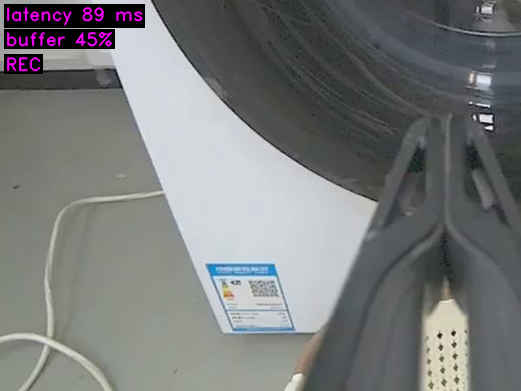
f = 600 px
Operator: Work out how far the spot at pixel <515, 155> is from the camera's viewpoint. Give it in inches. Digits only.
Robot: 16.0
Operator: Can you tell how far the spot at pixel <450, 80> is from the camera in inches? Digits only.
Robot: 17.1
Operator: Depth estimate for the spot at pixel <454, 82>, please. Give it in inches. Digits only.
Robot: 17.0
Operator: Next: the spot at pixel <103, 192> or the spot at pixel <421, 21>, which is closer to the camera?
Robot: spot at pixel <421, 21>
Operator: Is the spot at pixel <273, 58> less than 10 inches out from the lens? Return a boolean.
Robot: False
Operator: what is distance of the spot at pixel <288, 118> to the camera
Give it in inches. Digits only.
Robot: 17.4
